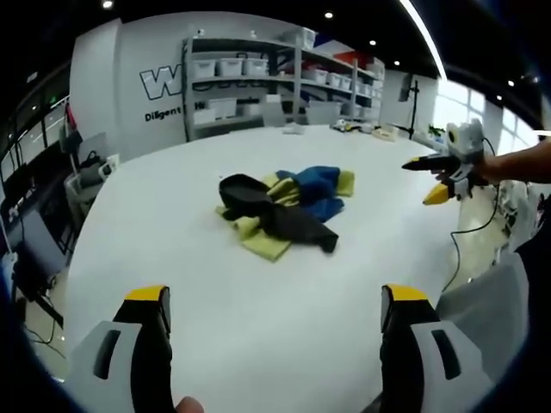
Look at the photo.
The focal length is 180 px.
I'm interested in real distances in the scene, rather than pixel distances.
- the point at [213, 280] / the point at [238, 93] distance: 113 inches
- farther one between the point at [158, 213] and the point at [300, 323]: the point at [158, 213]
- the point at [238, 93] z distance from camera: 94 inches
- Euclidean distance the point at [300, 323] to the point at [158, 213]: 15 inches
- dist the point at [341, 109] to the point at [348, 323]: 160 inches
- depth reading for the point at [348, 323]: 7 inches
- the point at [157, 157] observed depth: 28 inches
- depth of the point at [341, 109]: 133 inches
